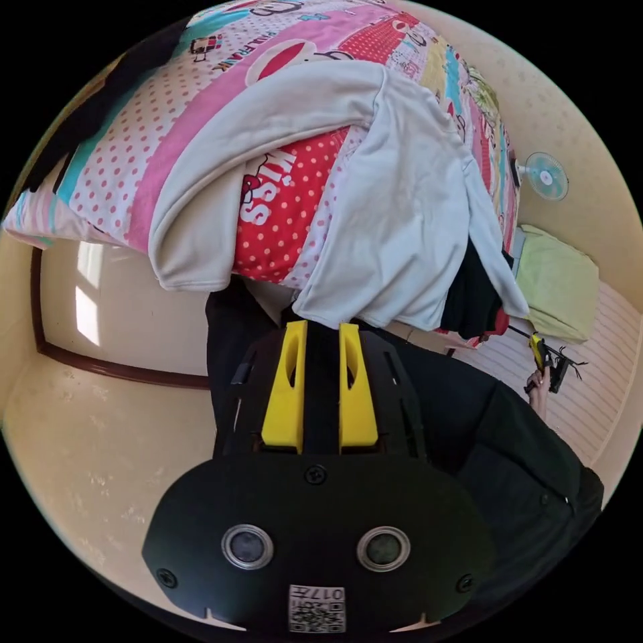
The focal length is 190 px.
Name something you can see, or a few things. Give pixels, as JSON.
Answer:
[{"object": "beige long sleeve", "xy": [395, 221]}, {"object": "bed", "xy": [134, 167]}]

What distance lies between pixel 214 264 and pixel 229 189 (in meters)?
0.09

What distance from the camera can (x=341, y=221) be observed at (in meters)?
0.22

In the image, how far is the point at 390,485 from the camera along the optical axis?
1.67 inches

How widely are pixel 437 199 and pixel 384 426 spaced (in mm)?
449

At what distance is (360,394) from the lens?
0.255 ft

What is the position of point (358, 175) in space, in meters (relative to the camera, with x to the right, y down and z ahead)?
(0.047, -0.213, 0.211)

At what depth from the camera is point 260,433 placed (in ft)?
0.20

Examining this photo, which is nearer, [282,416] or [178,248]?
[282,416]

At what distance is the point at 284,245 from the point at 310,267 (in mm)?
48

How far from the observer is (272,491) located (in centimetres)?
4.1

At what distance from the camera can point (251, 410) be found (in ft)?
0.23

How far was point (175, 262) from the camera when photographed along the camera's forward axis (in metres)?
0.17

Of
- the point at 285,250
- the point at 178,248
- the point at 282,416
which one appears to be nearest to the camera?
the point at 282,416

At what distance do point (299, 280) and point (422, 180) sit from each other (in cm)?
30.8

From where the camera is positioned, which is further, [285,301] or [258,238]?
[285,301]

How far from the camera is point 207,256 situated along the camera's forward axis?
184 mm

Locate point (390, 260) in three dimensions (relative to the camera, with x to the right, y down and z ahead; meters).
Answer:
(0.105, -0.107, 0.280)
